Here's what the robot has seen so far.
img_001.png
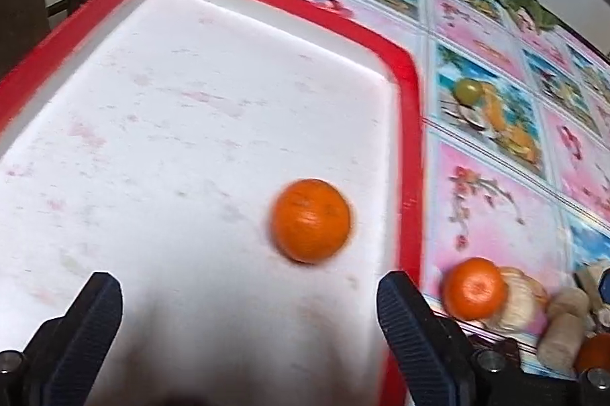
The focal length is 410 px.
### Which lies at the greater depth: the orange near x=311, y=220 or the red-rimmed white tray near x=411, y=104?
The red-rimmed white tray

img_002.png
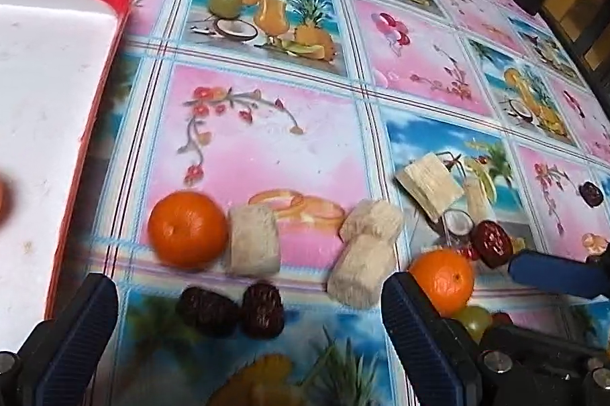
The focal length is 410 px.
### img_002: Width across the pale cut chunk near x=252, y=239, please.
2.1 cm

